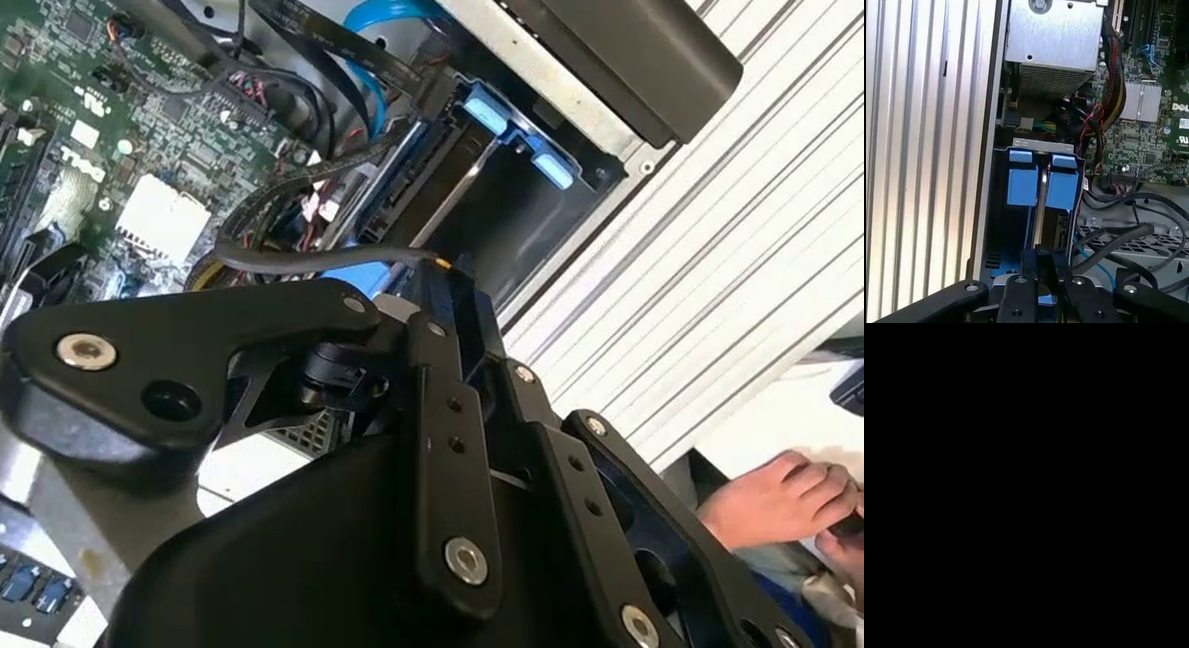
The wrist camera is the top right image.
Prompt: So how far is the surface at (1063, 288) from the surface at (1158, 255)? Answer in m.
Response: 0.218 m

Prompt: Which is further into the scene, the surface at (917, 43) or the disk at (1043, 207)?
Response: the surface at (917, 43)

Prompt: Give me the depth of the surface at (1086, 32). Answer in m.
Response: 0.204 m

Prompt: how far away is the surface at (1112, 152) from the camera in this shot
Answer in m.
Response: 0.357 m

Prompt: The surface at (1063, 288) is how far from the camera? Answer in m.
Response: 0.107 m

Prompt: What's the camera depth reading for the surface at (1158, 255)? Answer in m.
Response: 0.288 m

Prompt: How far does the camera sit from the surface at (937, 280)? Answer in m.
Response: 0.375 m

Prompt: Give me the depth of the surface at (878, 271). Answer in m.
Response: 0.370 m

